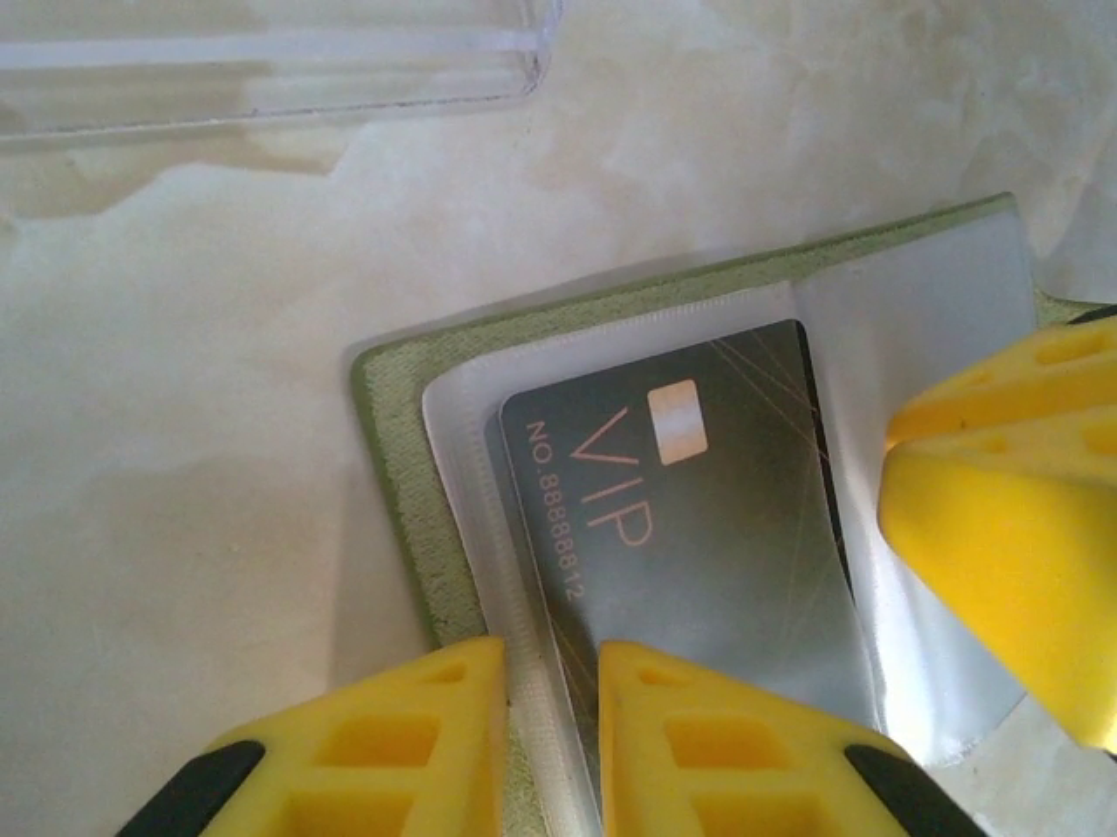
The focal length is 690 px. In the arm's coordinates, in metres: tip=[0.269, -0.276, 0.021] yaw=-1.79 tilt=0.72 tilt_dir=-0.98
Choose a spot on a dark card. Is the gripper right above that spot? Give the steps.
Dark card: pixel (698, 523)
Where the gripper would land: (545, 670)
Offset right in the picture ≈ 0.025 m
Offset up in the picture ≈ 0.019 m
Picture right, in the arm's axes = (cos(yaw), sin(yaw)) = (cos(-1.79), sin(-1.79)) = (-0.217, -0.976)
Picture up, in the arm's axes = (-sin(yaw), cos(yaw)) = (0.976, -0.217)
Move = offset right × picture right + offset up × picture up = 0.025 × (-0.217, -0.976) + 0.019 × (0.976, -0.217) = (0.013, -0.029) m
Target = tip + move = (0.269, -0.276) + (0.013, -0.029) = (0.282, -0.305) m
Distance to move = √(0.013² + (-0.029)²) = 0.032 m
Lined up (within 0.02 m)? 0.032 ≥ 0.02, so no
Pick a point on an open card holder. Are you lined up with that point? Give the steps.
Open card holder: pixel (395, 497)
Where the gripper would land: (545, 670)
Offset right in the picture ≈ -0.020 m
Offset up in the picture ≈ 0.024 m
Picture right, in the arm's axes = (cos(yaw), sin(yaw)) = (cos(-1.79), sin(-1.79)) = (-0.217, -0.976)
Picture up, in the arm's axes = (-sin(yaw), cos(yaw)) = (0.976, -0.217)
Move = offset right × picture right + offset up × picture up = -0.020 × (-0.217, -0.976) + 0.024 × (0.976, -0.217) = (0.028, 0.014) m
Target = tip + move = (0.269, -0.276) + (0.028, 0.014) = (0.297, -0.262) m
Distance to move = √(0.028² + 0.014²) = 0.031 m
Lined up (within 0.02 m)? 0.031 ≥ 0.02, so no
